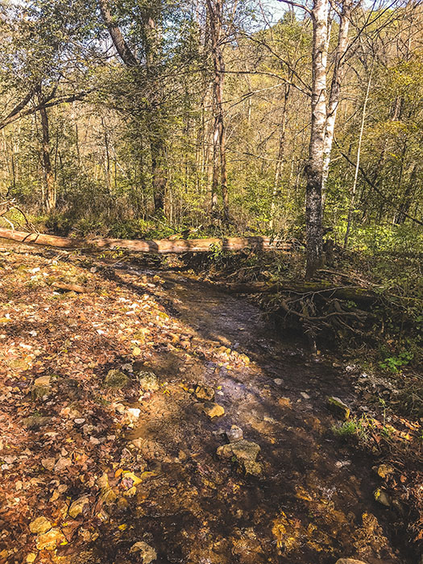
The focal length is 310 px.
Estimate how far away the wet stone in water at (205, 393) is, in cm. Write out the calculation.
Endpoints: (193, 392), (214, 392)
Physical size ≈ 24.4 cm
Apparent size = 214 - 193 = 21 px
Distance = focal length × physical size / apparent size = 310 × 24.4 / 21 = 360.2 cm
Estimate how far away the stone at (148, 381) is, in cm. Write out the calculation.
Endpoints: (138, 381), (158, 381)
Physical size ≈ 23.0 cm
Apparent size = 158 - 138 = 20 px
Distance = focal length × physical size / apparent size = 310 × 23.0 / 20 = 356.5 cm
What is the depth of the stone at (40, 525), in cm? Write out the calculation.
Endpoints: (31, 532), (48, 519)
Physical size ≈ 13.6 cm
Apparent size = √((48 - 31)² + (532 - 519)²) = 21 px
Distance = focal length × physical size / apparent size = 310 × 13.6 / 21 = 200.8 cm
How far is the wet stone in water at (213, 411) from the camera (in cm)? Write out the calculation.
Endpoints: (203, 410), (224, 410)
Physical size ≈ 23.3 cm
Apparent size = 224 - 203 = 21 px
Distance = focal length × physical size / apparent size = 310 × 23.3 / 21 = 344.0 cm
